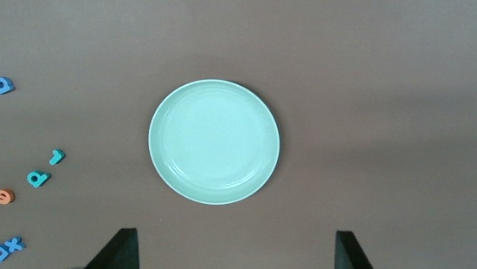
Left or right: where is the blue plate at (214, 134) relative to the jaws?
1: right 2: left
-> 2
